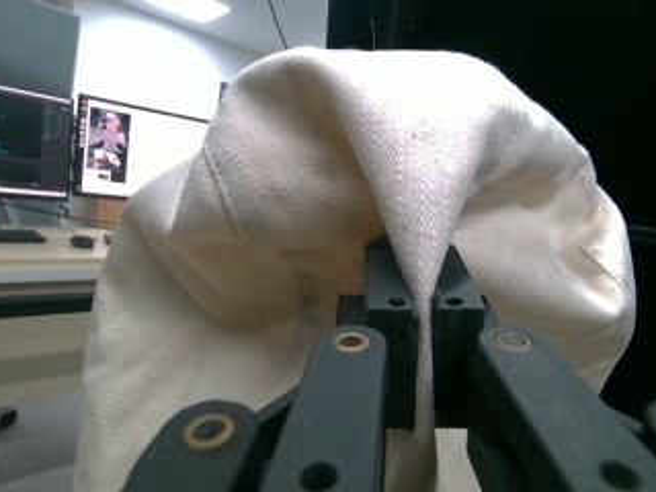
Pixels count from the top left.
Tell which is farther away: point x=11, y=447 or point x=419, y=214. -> point x=11, y=447
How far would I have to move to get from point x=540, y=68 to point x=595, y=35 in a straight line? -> 6.0 inches
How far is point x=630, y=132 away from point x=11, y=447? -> 83.2 inches
